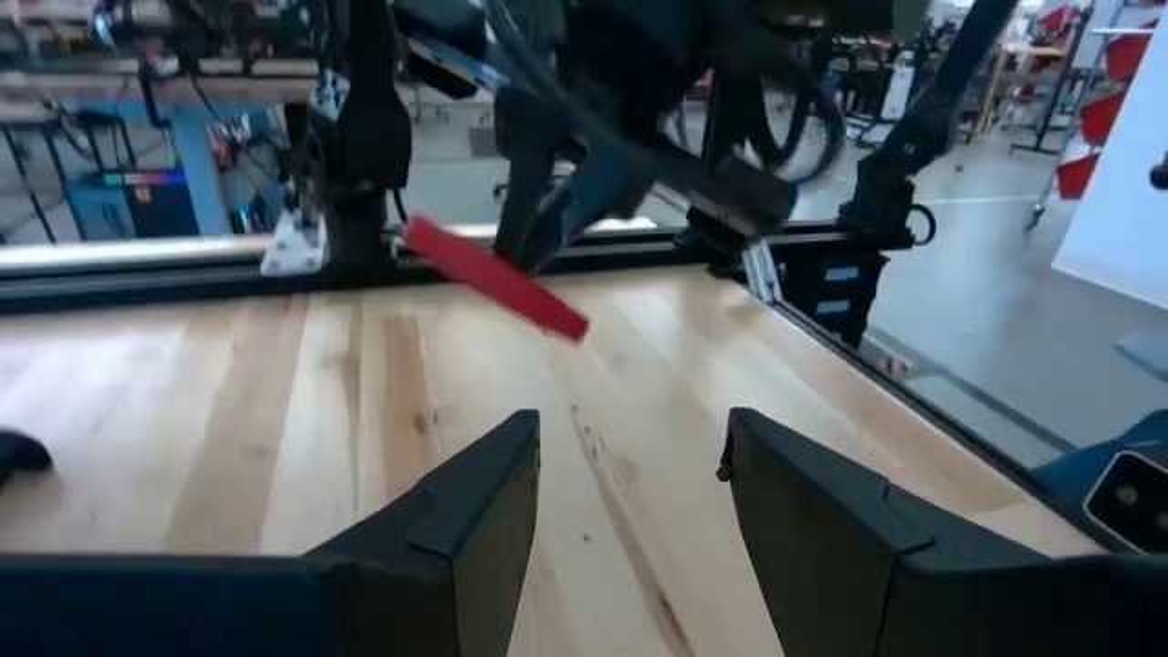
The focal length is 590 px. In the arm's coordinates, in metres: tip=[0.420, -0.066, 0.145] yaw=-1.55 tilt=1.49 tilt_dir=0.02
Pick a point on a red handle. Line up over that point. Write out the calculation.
Red handle: pixel (495, 280)
Spot straight below the gripper: below the picture
Error right in the picture ≈ -0.044 m
Error up in the picture ≈ 0.111 m
Picture right, in the arm's axes = (cos(yaw), sin(yaw)) = (cos(-1.55), sin(-1.55)) = (0.021, -1.000)
Picture up, in the arm's axes = (-sin(yaw), cos(yaw)) = (1.000, 0.021)
Move = error right × picture right + error up × picture up = -0.044 × (0.021, -1.000) + 0.111 × (1.000, 0.021) = (0.110, 0.046) m
Goal = tip + move = (0.420, -0.066) + (0.110, 0.046) = (0.530, -0.020) m
Length of the move = √(0.110² + 0.046²) = 0.119 m
Lined up to begin with (within 0.02 m)? 0.119 ≥ 0.02, so no
